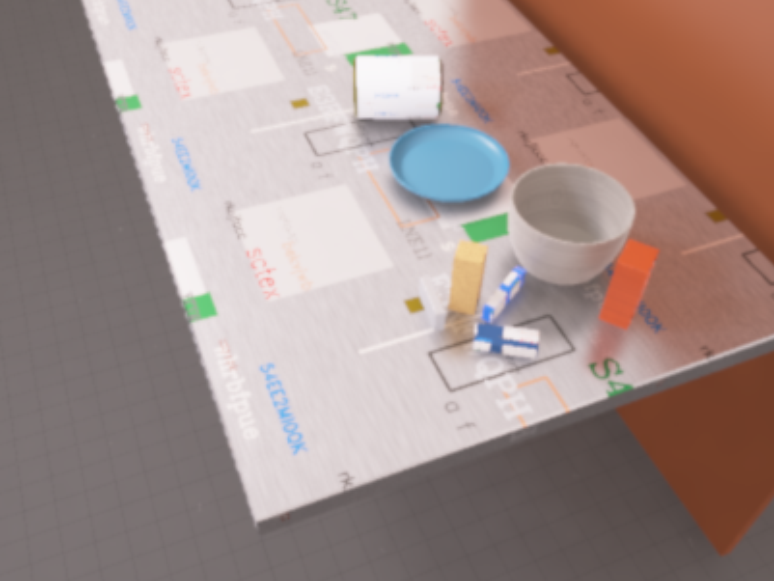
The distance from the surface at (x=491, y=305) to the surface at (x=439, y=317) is 0.055 meters.
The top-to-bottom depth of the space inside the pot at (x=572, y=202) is 0.070 meters.
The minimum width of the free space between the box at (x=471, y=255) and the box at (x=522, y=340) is 0.019 meters.
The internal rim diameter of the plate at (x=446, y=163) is 0.140 meters.
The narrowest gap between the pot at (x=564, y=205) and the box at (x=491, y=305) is 0.008 meters.
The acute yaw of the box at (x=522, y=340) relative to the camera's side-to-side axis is 9°.
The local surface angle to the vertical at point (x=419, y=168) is 90°.
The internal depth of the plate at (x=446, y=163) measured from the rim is 0.012 meters.
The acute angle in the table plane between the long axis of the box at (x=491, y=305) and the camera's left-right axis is 55°.
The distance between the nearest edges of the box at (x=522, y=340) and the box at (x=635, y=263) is 0.071 meters.
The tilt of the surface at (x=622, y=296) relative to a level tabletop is 90°.
